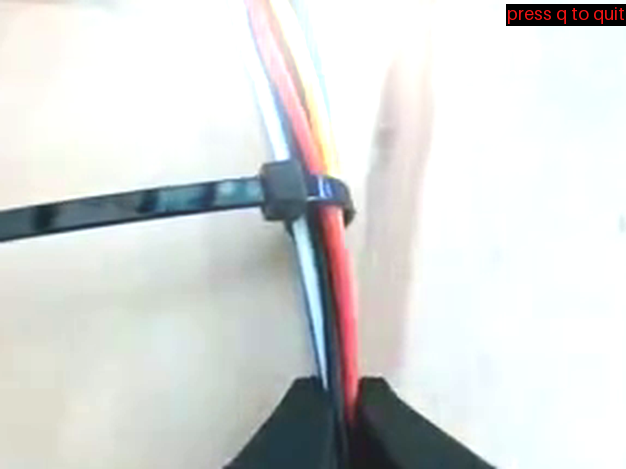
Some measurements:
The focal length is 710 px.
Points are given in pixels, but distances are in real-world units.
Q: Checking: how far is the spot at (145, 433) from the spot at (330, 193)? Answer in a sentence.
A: I get 0.048 meters.
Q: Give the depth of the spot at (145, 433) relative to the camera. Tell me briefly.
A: About 0.109 meters from the camera.
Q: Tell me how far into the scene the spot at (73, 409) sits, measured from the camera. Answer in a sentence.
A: The spot at (73, 409) sits about 0.110 meters away.
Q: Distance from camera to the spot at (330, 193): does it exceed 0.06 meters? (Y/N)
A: Y.
